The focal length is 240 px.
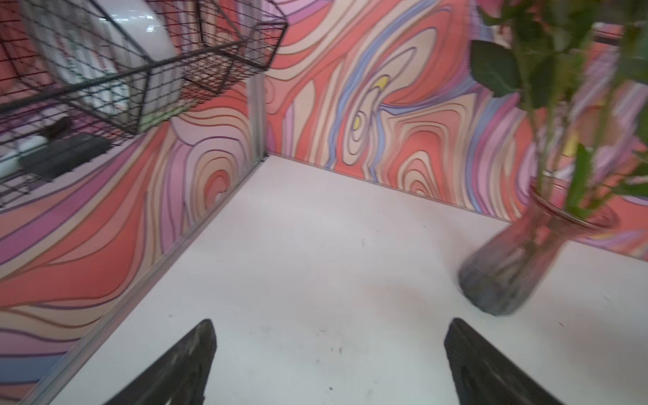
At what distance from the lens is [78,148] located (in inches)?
7.42

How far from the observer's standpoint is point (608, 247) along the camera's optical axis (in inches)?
22.74

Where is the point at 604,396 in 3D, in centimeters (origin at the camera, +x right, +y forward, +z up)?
(41.1, 33.6, -26.5)

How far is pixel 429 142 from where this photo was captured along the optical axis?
1.920ft

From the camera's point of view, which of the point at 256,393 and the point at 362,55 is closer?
the point at 256,393

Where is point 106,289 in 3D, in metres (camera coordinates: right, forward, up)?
(-0.338, 0.380, -0.127)

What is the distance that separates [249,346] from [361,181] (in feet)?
1.48

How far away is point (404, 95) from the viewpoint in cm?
54.6

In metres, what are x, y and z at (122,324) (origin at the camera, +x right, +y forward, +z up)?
(-0.278, 0.338, -0.157)

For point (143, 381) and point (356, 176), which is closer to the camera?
point (143, 381)

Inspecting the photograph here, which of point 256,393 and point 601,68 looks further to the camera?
point 601,68

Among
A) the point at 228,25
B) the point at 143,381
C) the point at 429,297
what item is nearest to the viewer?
the point at 143,381

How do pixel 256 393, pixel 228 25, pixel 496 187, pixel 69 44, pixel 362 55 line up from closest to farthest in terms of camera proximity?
pixel 69 44 < pixel 256 393 < pixel 228 25 < pixel 362 55 < pixel 496 187

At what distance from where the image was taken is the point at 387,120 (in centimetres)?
58.6

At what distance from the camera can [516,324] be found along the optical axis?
1.313 ft

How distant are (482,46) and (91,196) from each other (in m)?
0.52

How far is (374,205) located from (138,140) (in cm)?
47.1

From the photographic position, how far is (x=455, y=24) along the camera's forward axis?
452 mm

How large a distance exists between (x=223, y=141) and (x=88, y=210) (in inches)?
11.35

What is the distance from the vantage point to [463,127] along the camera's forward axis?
0.55 m

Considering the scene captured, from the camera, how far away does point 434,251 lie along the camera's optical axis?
49.8 cm

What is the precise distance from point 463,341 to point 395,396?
0.30 metres

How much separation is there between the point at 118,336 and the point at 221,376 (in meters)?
0.15
